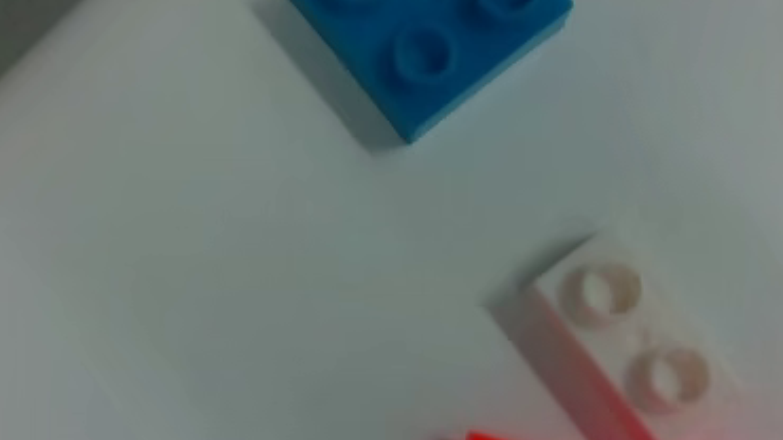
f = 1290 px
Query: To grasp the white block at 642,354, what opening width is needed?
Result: ~16 mm.
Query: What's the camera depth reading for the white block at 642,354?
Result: ~186 mm.
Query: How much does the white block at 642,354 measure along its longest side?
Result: ~30 mm.
